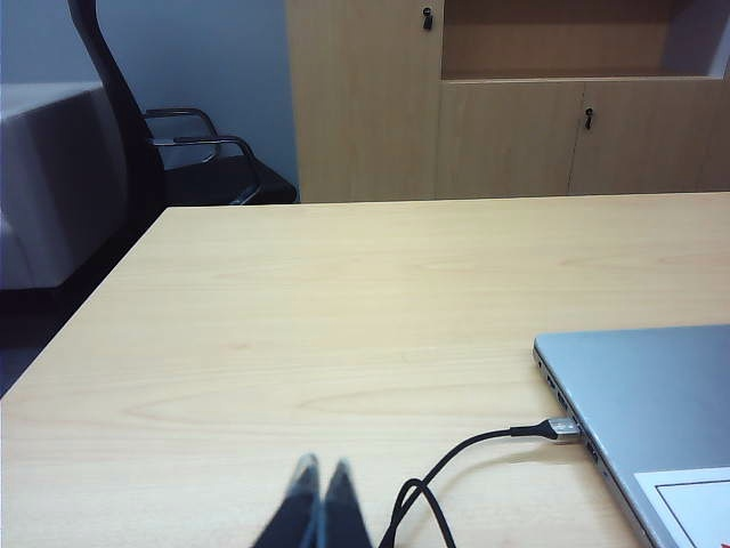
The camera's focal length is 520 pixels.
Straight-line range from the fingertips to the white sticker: 242 mm.
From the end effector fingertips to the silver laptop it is 295 mm.
